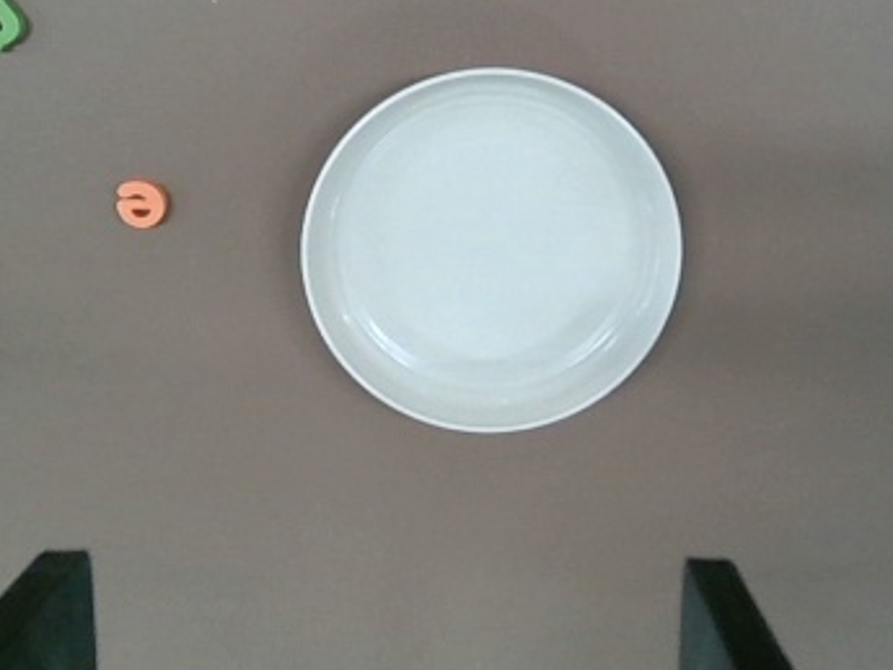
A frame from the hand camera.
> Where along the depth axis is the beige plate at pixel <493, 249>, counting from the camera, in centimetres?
54.3 centimetres
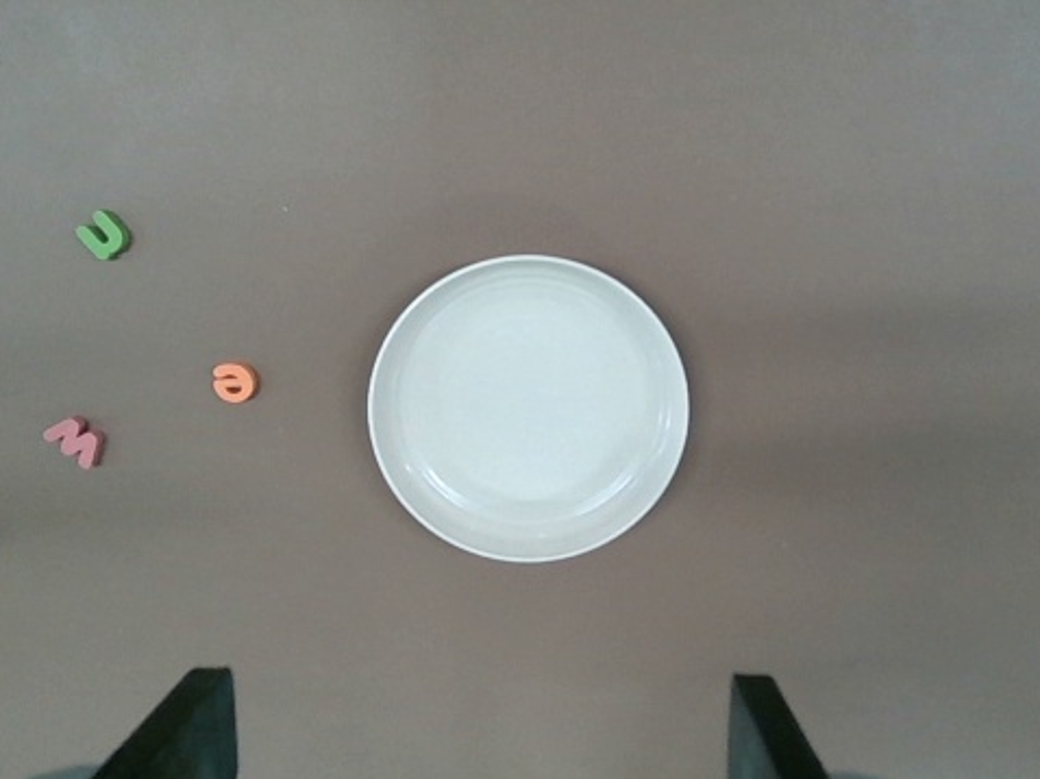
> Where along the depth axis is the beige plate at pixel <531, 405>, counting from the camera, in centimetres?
54.1 centimetres
